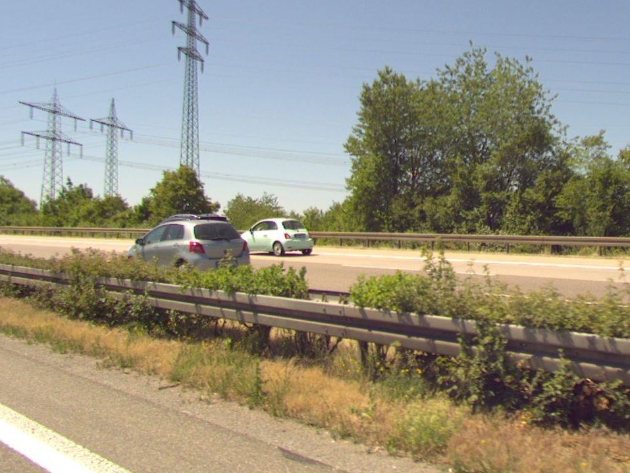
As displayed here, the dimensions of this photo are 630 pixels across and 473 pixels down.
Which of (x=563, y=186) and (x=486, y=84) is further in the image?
(x=486, y=84)

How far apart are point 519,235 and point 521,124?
7469 mm

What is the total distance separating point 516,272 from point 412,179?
1903 cm

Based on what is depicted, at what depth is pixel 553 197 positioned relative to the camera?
29.2m

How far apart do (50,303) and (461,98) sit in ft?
83.5

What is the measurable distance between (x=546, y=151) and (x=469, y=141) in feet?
12.9

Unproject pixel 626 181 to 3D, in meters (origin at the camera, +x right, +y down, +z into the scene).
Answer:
(12.89, -2.19, 25.60)

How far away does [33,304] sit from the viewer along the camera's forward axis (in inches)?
467

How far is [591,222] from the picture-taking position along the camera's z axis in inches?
1030

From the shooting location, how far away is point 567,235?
28.0 metres

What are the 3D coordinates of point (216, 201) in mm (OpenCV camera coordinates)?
(-7716, -2740, 55216)

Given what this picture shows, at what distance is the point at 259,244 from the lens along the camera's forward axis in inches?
536

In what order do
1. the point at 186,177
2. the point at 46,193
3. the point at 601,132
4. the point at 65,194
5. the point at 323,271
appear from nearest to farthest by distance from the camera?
the point at 323,271
the point at 601,132
the point at 186,177
the point at 65,194
the point at 46,193

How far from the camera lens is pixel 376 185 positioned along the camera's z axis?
35.0 meters

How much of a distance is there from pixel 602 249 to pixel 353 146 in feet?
56.1

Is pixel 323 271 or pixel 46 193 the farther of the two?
pixel 46 193

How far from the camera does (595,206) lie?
26.0 m

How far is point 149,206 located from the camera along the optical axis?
178ft

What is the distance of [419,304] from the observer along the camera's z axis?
1160 cm

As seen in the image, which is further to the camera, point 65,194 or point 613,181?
point 65,194

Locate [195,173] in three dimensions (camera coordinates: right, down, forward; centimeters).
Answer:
(-901, -476, 5265)

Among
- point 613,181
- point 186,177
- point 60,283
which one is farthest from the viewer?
point 186,177

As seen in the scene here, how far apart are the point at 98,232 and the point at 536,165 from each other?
3546 cm
